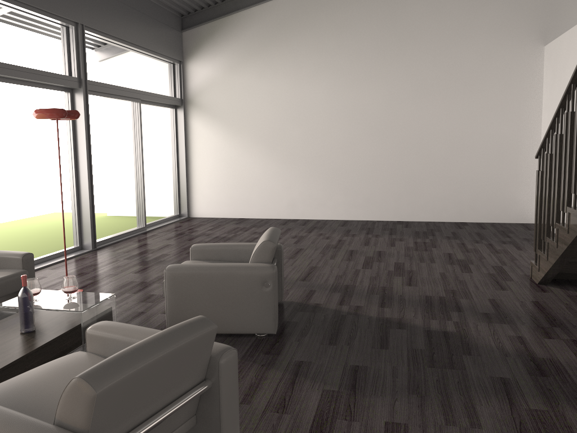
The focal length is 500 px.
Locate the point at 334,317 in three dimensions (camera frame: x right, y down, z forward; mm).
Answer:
(380, 992, 4132)

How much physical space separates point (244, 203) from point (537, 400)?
7481 mm

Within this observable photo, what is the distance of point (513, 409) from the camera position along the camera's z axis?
2.67 metres

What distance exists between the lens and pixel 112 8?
7356 millimetres

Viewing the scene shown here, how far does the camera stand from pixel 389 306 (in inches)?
172

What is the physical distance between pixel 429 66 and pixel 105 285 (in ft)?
21.4

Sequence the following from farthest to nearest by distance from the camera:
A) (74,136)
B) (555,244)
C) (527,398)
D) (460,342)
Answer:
(74,136)
(555,244)
(460,342)
(527,398)

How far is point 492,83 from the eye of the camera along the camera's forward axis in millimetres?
8606

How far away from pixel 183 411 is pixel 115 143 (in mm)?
9028

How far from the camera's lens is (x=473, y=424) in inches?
99.6

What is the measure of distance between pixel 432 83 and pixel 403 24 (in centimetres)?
116

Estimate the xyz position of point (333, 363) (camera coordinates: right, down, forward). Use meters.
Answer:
(0.30, 1.08, 3.26)

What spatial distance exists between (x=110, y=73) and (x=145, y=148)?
5.50 ft

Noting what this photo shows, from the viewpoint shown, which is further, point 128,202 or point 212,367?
point 128,202

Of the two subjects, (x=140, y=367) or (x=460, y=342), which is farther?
(x=460, y=342)

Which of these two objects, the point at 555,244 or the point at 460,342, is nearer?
the point at 460,342

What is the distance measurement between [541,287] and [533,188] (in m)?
4.30

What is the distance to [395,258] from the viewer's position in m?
6.21

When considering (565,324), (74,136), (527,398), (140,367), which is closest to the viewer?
(140,367)

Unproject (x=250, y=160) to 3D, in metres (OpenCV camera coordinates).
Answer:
(-0.74, -0.71, 9.70)

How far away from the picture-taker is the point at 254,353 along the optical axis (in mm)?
3438

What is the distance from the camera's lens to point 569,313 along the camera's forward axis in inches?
163

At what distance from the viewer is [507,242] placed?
707cm
